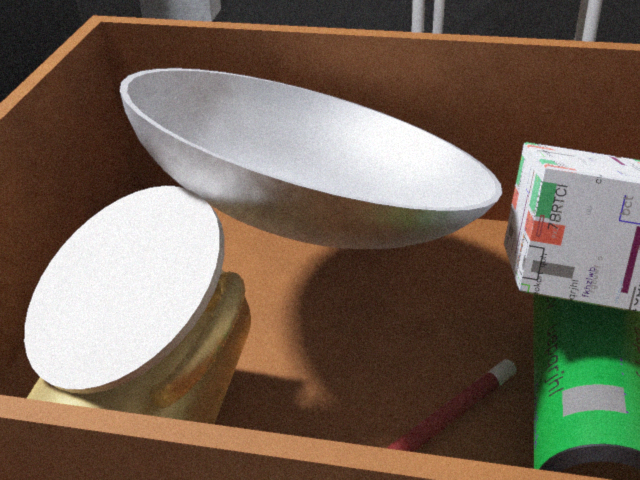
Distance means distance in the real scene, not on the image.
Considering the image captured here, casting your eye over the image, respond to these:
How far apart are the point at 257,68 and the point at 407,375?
20.0 cm

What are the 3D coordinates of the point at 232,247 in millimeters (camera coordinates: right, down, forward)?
(-53, 5, 510)

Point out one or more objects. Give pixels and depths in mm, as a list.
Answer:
- coaster (125, 290): 330 mm

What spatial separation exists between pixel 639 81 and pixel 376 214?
21.7 cm

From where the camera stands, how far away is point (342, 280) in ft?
1.582

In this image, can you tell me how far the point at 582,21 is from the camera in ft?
7.234

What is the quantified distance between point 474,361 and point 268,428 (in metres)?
0.111

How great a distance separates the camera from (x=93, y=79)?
49.5 centimetres

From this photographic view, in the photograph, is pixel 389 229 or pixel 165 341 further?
pixel 389 229

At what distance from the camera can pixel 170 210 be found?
1.133 ft

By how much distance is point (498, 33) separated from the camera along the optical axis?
2463 millimetres

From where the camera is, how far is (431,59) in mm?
470

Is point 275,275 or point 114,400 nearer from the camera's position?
point 114,400

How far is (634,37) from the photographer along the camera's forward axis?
241.3cm

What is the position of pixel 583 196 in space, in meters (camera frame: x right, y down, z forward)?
(0.103, -0.017, 0.331)

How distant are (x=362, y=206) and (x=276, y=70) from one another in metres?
0.204

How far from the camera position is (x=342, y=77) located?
48.7 cm

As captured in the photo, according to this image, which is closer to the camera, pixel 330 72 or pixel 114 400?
pixel 114 400
